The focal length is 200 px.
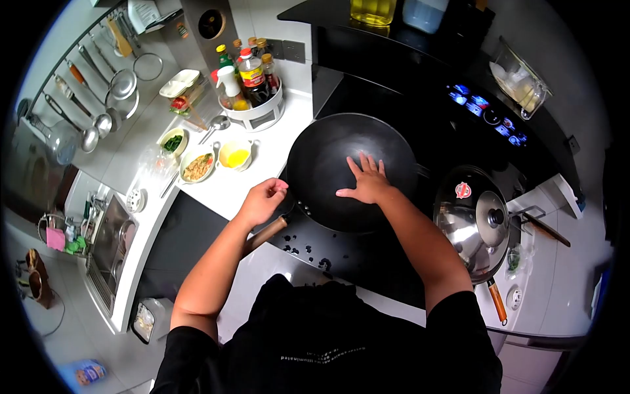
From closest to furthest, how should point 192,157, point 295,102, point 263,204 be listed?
point 263,204
point 192,157
point 295,102

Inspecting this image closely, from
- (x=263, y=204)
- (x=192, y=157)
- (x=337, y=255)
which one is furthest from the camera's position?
(x=192, y=157)

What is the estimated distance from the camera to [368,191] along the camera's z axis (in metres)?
0.453

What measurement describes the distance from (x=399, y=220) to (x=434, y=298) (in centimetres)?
17.0

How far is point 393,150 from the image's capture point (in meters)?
0.566

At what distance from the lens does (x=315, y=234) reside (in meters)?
0.638

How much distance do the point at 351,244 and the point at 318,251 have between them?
4.27 inches

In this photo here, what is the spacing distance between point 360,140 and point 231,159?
1.553ft

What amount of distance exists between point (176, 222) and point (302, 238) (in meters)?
1.137

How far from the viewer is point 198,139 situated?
0.780 metres

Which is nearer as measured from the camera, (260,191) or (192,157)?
(260,191)

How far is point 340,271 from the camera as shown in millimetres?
616

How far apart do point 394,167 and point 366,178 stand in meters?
0.167

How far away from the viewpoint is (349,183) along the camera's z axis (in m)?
0.636

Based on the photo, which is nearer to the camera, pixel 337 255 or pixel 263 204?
pixel 263 204

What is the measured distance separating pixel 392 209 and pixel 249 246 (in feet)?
1.059

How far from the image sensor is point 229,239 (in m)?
0.343

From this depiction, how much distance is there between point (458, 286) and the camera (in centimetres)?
23.4

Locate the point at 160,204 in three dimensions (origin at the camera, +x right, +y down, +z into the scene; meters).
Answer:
(-0.637, 0.039, 0.677)

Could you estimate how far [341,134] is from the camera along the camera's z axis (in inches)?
24.56

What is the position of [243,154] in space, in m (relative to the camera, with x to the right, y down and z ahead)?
(-0.259, -0.155, 0.730)

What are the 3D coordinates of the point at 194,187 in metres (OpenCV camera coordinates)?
(-0.469, -0.031, 0.711)
